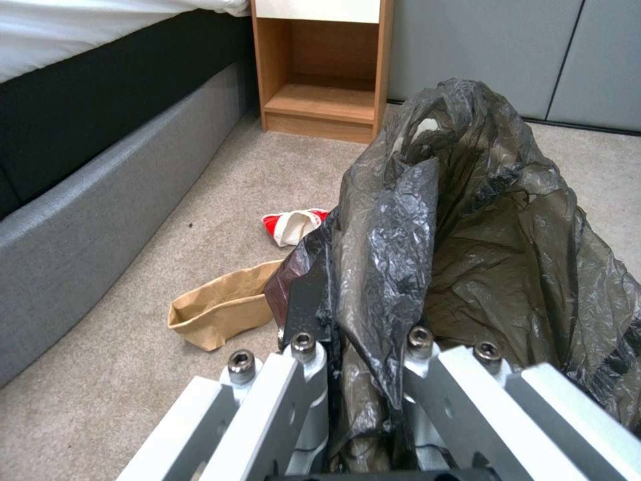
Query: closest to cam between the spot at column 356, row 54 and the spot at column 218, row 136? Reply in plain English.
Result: The spot at column 218, row 136.
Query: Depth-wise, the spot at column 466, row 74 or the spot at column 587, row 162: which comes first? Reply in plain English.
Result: I'd say the spot at column 587, row 162.
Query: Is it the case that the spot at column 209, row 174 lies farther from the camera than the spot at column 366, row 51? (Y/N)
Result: N
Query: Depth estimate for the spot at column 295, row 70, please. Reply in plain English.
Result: Estimated at 51.3 inches.
